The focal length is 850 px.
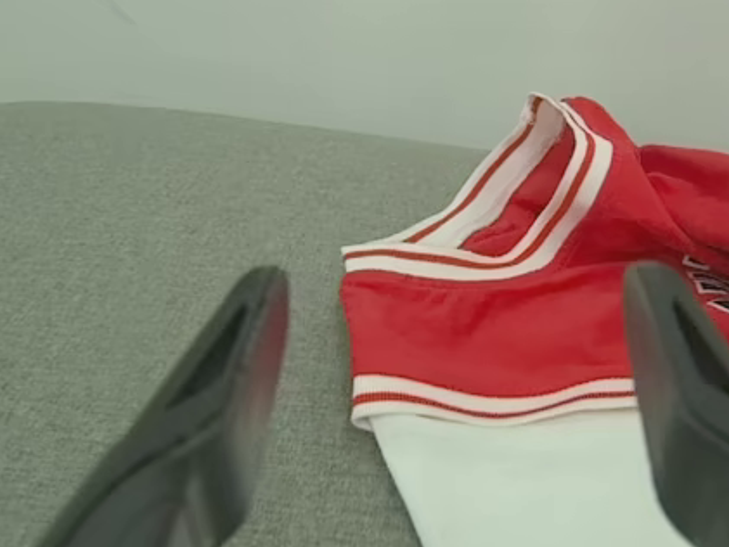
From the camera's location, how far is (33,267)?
32.0cm

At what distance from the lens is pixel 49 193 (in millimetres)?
374

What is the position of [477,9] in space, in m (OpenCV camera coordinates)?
(0.076, -0.182, 0.568)

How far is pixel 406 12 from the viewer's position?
57.5cm

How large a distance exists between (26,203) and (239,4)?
277mm

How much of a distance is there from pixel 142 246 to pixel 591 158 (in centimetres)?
17.4

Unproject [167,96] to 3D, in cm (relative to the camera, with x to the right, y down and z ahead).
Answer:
(-14.5, -13.1, 62.5)

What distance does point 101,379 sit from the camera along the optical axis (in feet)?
0.877

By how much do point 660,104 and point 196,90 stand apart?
1.105ft

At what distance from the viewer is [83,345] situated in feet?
0.923

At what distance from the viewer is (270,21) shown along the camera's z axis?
59.0cm

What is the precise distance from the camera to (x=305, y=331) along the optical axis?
0.951 feet

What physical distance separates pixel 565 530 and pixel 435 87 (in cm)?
42.8

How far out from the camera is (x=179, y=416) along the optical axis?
0.277ft

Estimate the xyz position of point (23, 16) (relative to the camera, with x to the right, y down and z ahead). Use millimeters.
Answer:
(-244, -184, 609)

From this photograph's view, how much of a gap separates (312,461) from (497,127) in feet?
1.351

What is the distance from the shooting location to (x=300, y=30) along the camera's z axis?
0.590 m

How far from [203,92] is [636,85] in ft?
1.027
